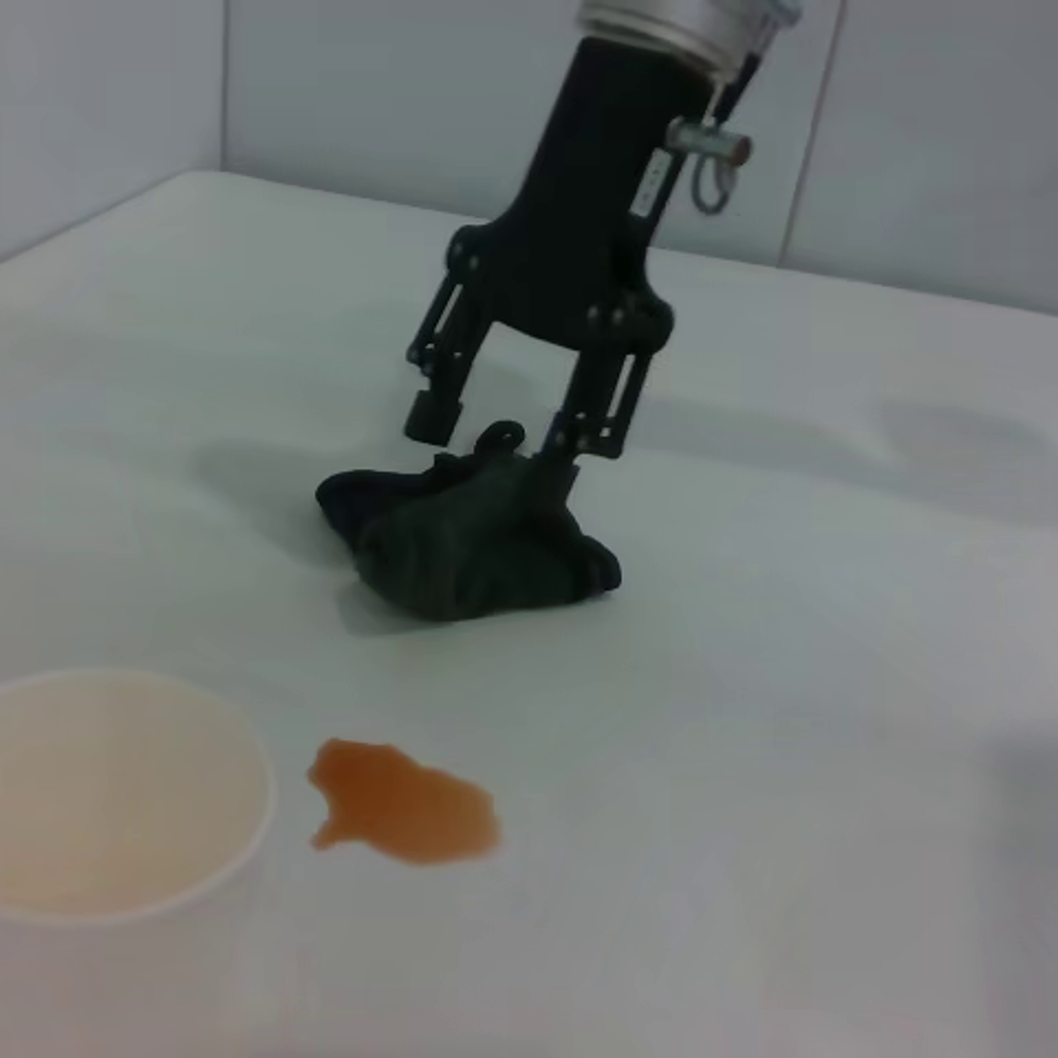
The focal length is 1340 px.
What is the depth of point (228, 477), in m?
0.554
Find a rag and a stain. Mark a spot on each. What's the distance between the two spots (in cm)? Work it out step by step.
Rag: at (472, 536), depth ≈ 48.2 cm
Stain: at (406, 803), depth ≈ 39.0 cm
Gap in the image plane ≈ 8.2 cm
Depth gap = 48.2 - 39.0 = 9.2 cm
Distance = sqrt(gap in the image plane^2 + depth gap^2) = sqrt(8.2^2 + 9.2^2) = 12.3 cm
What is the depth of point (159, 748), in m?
0.290
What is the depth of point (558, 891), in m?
0.365
